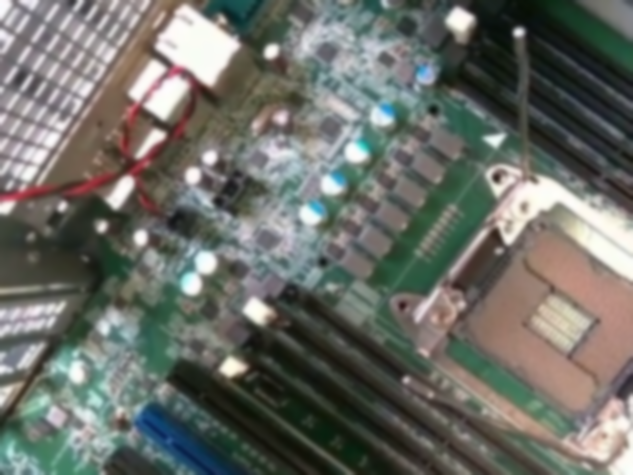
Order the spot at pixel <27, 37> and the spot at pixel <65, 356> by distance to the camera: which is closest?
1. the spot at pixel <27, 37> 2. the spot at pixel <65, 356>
1
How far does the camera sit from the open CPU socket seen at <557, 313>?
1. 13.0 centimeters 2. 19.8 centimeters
2
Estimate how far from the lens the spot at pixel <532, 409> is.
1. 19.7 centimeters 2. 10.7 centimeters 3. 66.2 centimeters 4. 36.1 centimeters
1
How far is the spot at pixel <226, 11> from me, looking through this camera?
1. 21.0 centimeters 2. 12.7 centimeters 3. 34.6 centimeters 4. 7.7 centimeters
1
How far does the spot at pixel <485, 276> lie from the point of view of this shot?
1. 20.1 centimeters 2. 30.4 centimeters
1
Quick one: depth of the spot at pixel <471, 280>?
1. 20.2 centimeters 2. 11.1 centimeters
1
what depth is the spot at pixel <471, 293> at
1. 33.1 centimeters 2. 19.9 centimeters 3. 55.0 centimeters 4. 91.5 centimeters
2
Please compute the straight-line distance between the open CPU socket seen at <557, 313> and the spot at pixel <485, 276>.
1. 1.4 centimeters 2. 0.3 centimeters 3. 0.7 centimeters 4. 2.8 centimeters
4
